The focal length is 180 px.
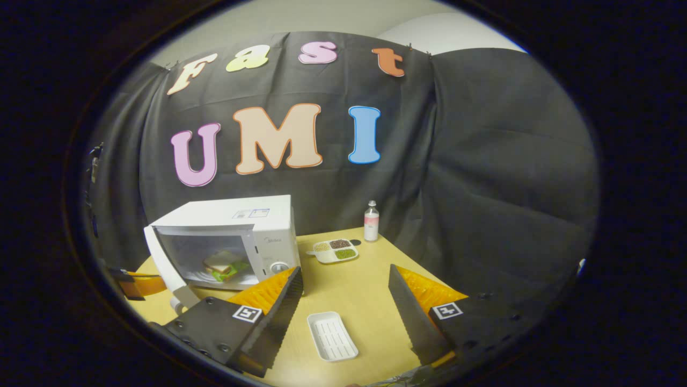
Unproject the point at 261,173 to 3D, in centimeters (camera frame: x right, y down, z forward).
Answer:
(-32.8, -11.9, 64.8)

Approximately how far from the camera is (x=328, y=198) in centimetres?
77.7

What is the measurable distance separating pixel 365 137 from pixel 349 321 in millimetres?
776

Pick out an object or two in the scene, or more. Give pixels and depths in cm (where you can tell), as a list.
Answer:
- oven (236, 236)
- white tray (331, 336)
- sandwich (223, 264): 37.8 cm

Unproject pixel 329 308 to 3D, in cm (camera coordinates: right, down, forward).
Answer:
(-3.2, 31.7, 36.5)

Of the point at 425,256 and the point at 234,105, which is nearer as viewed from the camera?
the point at 234,105

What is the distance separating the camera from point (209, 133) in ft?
1.71

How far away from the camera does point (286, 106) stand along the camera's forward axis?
0.59 metres

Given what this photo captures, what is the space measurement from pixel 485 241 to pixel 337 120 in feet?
3.10

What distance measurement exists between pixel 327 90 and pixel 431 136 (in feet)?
2.03

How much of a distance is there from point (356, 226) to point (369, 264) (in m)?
0.32

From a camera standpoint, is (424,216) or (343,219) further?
(424,216)

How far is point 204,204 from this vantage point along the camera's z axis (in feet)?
1.50

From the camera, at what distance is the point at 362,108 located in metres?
0.68

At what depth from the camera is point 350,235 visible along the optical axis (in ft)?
2.62

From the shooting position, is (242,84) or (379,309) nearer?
(379,309)

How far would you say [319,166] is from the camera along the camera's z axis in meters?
0.72

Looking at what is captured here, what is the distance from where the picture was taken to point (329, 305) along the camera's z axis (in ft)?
1.24
